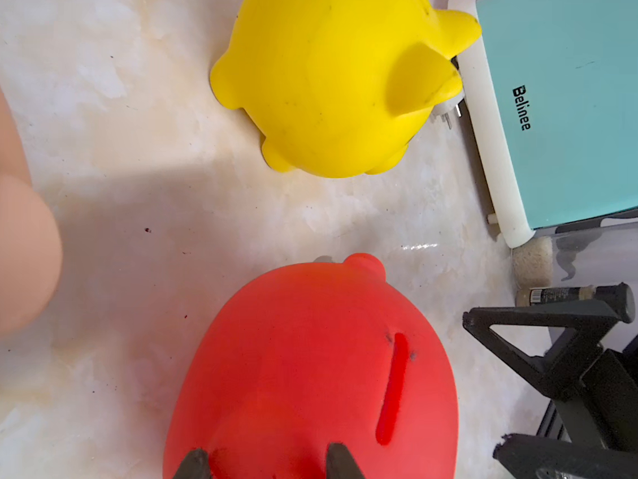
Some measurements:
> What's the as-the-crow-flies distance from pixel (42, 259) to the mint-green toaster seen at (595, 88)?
~49.8 centimeters.
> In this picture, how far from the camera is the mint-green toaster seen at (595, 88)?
~42.2 centimeters.
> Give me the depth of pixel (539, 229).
~53.6 centimeters.
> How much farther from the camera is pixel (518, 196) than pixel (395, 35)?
~28.8 centimeters.
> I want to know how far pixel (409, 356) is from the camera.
~12.6 centimeters.
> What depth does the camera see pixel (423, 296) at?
~36.0 centimeters.
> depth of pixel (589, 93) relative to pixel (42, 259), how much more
~36.2 centimeters.
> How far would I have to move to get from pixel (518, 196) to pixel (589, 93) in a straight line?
~10.8 centimeters.
